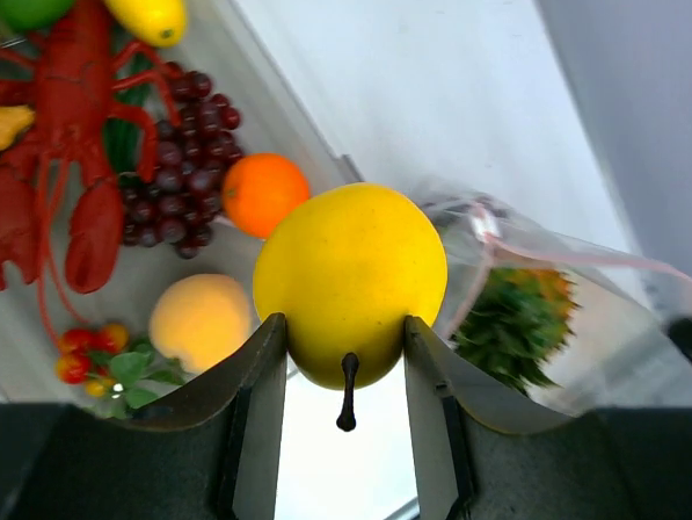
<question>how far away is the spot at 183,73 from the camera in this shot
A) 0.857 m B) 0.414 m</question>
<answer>B</answer>
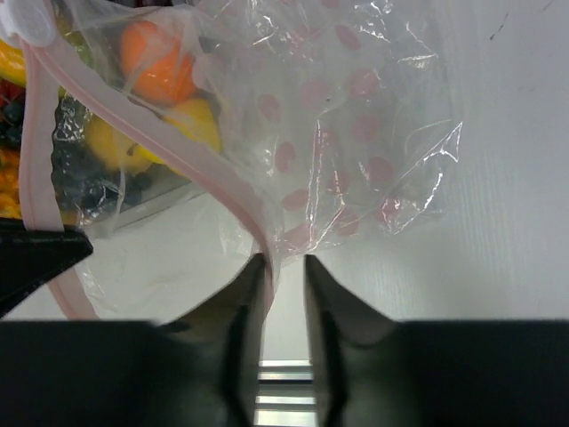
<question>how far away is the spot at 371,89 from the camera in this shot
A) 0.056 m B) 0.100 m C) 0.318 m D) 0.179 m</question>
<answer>C</answer>
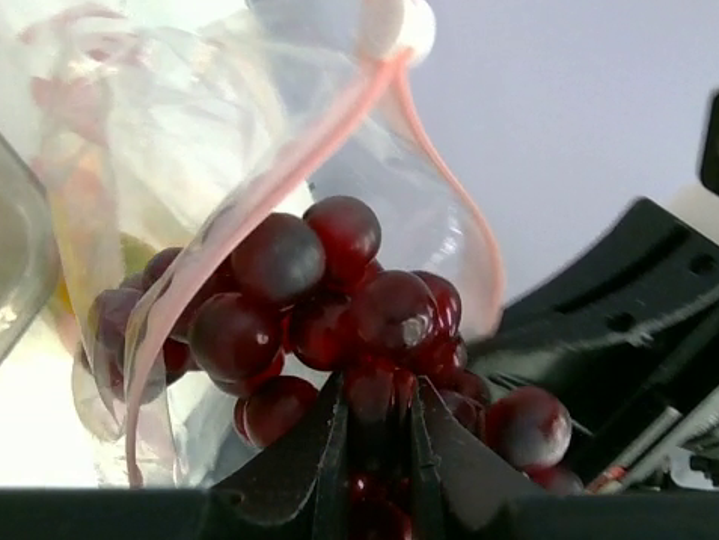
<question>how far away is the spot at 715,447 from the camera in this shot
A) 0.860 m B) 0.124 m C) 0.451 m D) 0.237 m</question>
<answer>D</answer>
